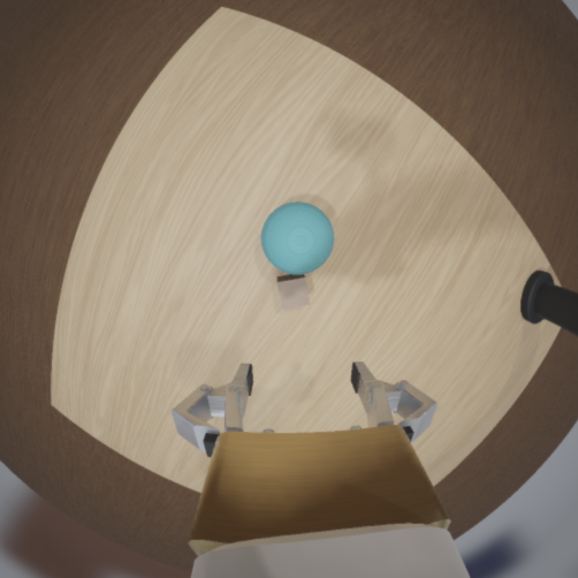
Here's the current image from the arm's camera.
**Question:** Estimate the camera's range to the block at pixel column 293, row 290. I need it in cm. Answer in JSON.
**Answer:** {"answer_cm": 25.3}

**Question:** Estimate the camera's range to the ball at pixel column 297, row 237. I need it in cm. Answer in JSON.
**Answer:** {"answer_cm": 20.2}

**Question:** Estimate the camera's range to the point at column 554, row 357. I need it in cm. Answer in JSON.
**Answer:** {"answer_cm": 120.2}

